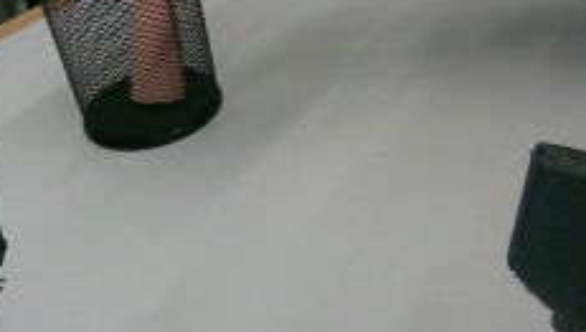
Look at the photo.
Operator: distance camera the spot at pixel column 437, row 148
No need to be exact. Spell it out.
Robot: two hundred seventy millimetres
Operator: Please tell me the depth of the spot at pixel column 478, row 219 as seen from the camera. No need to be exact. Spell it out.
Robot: two hundred twenty-nine millimetres
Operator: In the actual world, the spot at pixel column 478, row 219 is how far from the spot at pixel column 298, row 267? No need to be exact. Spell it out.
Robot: seventy-four millimetres
